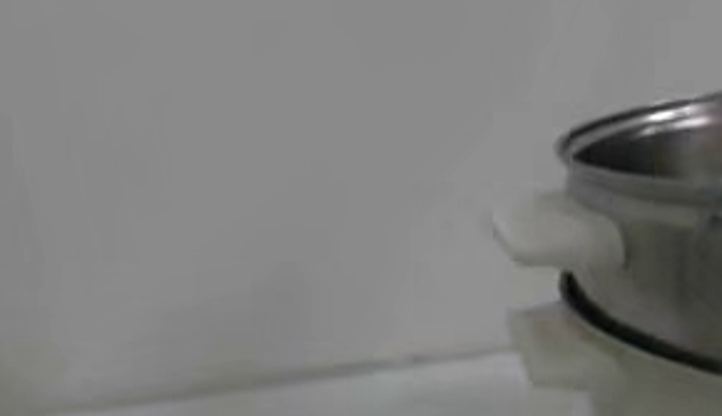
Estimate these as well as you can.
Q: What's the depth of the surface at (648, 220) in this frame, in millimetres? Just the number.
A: 328
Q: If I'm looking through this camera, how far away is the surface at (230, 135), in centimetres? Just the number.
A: 67.2
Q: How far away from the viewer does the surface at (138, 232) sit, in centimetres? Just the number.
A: 68.5
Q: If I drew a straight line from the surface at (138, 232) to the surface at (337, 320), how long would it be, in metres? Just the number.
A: 0.185
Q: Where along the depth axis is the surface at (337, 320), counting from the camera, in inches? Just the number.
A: 27.9
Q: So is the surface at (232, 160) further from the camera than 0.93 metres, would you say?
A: No.
